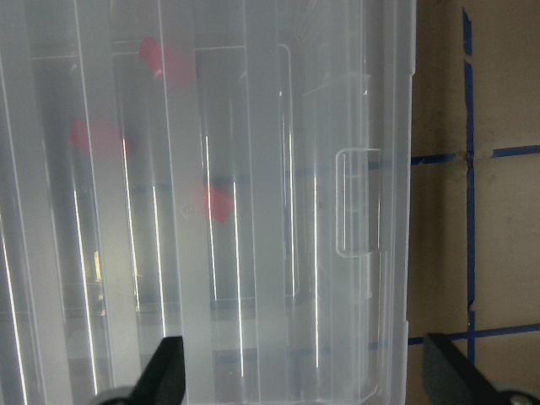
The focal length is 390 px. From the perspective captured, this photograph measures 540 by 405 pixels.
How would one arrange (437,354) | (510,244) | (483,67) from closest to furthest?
(437,354), (483,67), (510,244)

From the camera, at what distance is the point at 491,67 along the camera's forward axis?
18.59 inches

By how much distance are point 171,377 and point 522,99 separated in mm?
521

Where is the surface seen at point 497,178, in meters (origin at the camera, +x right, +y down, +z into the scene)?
(0.282, -0.027, 0.494)

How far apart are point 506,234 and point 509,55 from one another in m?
0.225

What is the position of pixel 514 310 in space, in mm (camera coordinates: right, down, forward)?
(321, 148, 522)

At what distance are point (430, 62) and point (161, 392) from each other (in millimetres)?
474

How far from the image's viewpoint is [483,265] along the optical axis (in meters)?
0.511

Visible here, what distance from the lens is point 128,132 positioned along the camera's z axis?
0.390 m

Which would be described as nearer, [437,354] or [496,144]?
[437,354]

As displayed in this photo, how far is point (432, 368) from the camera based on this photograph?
13.7cm

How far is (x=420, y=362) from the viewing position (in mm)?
530

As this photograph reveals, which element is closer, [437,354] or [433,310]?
[437,354]

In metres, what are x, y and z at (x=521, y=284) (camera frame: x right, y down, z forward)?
(0.327, 0.113, 0.517)

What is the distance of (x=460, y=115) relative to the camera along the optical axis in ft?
1.576

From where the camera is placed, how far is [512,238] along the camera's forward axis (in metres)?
0.506

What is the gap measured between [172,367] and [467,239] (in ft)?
1.543

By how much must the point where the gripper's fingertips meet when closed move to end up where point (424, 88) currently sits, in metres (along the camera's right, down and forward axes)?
(0.172, -0.196, 0.315)

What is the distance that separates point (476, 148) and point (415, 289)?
19.7 cm

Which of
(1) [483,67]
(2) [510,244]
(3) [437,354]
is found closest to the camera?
(3) [437,354]

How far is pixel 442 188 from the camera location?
0.494 metres

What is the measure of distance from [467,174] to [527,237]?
4.71 inches

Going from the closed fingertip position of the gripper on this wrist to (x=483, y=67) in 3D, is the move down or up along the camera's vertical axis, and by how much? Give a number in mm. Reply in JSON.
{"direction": "up", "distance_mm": 220}

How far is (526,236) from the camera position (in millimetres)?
507

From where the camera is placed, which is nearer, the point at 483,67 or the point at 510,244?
the point at 483,67

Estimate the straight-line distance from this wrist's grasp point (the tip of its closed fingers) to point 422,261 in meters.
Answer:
0.393

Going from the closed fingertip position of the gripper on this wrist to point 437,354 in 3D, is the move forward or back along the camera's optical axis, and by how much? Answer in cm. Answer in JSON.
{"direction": "back", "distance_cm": 2.8}
